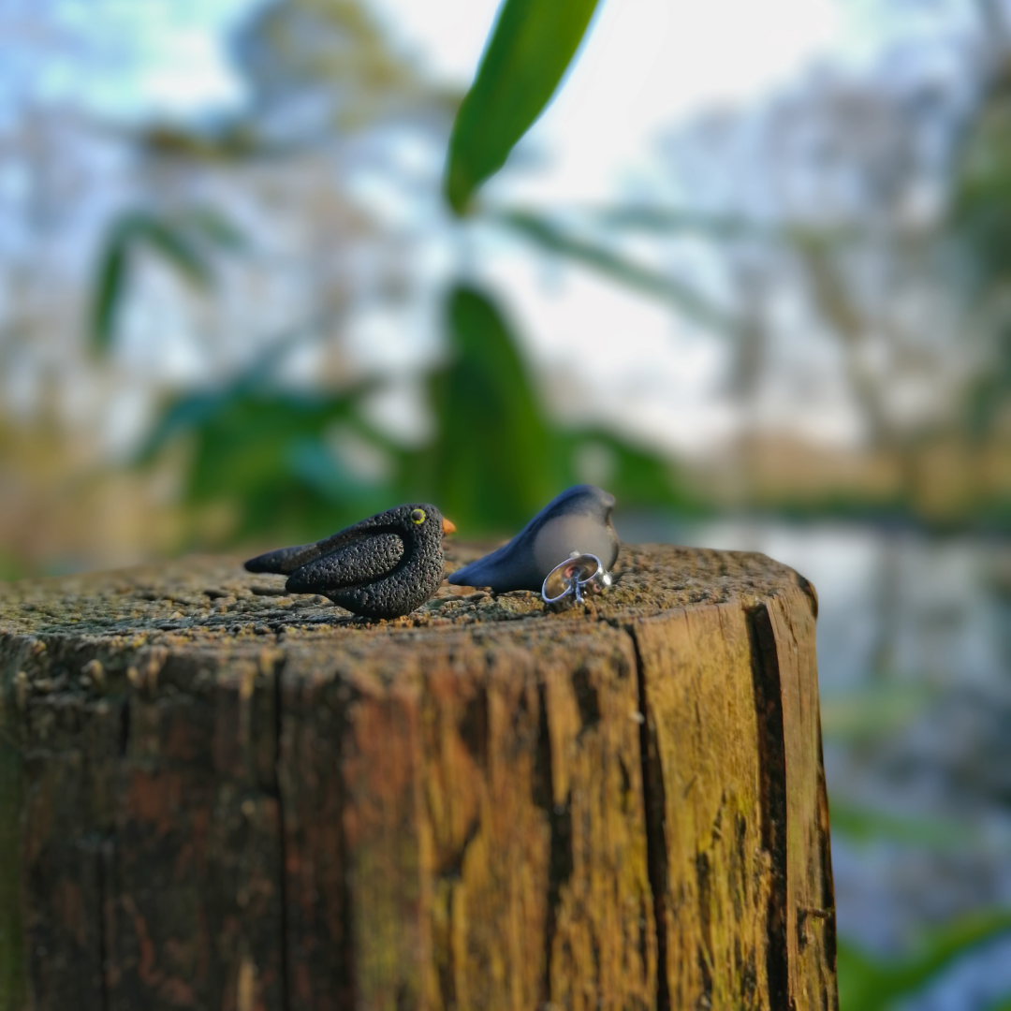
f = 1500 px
Distance between the metal earring clasp seen at (x=574, y=581) and the black bird figurine seen at (x=369, y=563) please
(Unit: centimeters) Number only.
1.7

What's the range from the camera to the surface at (x=391, y=545) (centimeters)? Number only.
11.9

What's the z-distance of the metal earring clasp from the camera (centimeters)? Number only.
12.2

how far away is the surface at (x=698, y=644) from the camera in this shot
(Unit: centimeters) Number only.
11.0

Depth reading at the black bird figurine seen at (x=369, y=563) (centimeters)? Number only.
11.8

Along the viewing direction, how far away is the surface at (x=682, y=744) (centimeters)? Number only.
10.7

